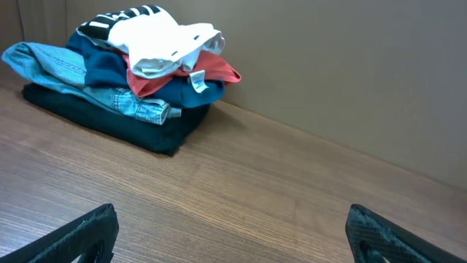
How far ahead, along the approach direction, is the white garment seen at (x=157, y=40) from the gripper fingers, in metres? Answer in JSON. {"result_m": 0.331}
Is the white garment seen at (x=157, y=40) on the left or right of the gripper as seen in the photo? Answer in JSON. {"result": "left"}
